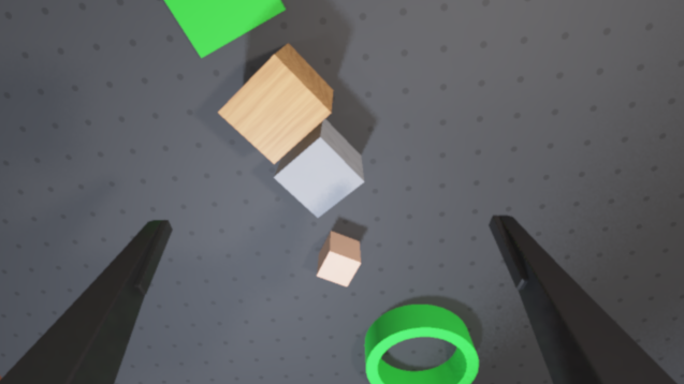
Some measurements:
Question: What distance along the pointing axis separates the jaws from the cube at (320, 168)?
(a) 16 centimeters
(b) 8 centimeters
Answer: (b) 8 centimeters

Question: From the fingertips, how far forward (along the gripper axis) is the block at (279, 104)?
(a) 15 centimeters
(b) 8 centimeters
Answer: (b) 8 centimeters

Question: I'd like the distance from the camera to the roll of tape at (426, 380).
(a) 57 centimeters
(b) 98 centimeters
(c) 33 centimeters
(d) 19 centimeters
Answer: (c) 33 centimeters

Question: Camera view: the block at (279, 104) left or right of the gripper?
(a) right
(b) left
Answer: (b) left

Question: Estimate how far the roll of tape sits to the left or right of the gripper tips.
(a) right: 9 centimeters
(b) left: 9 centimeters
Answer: (a) right: 9 centimeters

